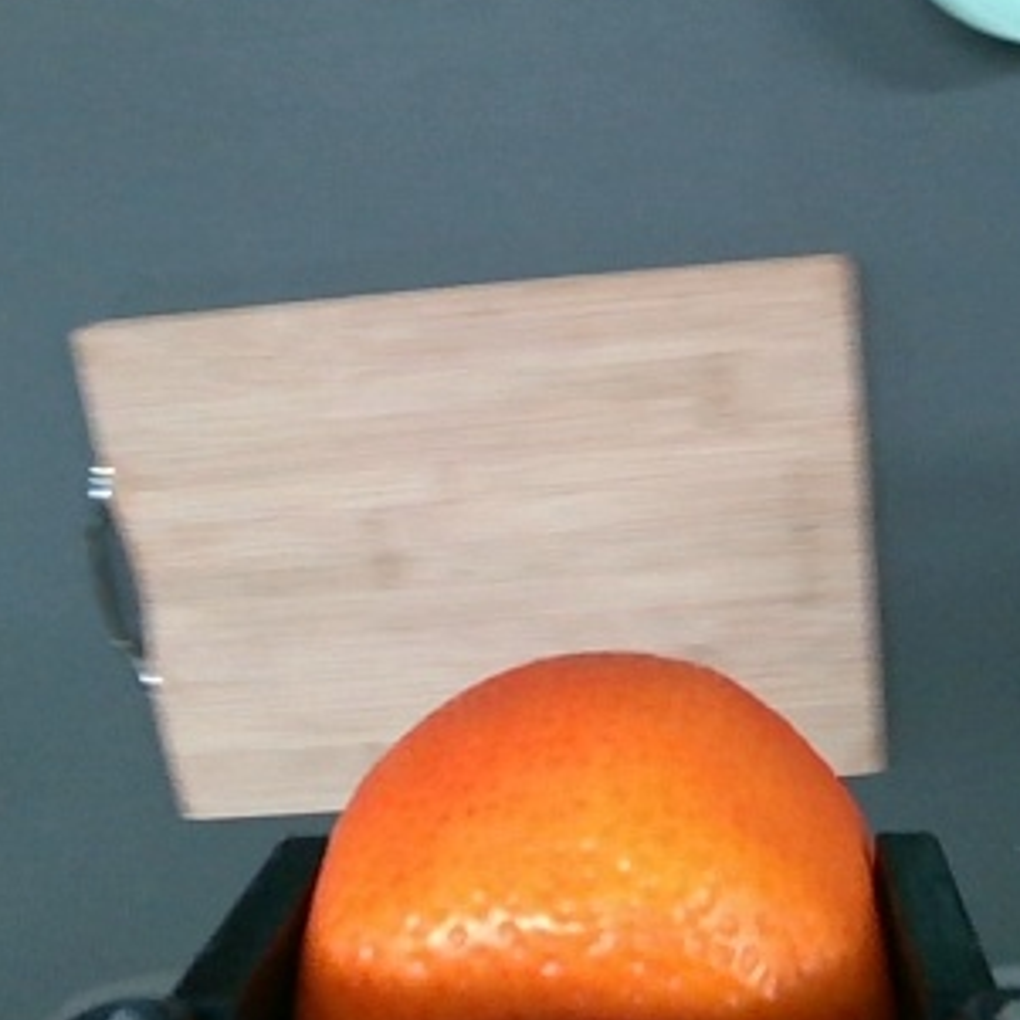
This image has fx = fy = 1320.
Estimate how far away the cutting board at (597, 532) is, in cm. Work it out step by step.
True span: about 33.2 cm
Endpoints: (129, 566), (869, 513)
Span in the image = sqrt((869 - 129)^2 + (566 - 513)^2) = 742 px
Distance from the camera = focal length * true span / span in the image = 1320 * 33.2 / 742 = 59.1 cm
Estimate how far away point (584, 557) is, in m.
0.581
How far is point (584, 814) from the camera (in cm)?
14.1
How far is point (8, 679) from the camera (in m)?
0.620
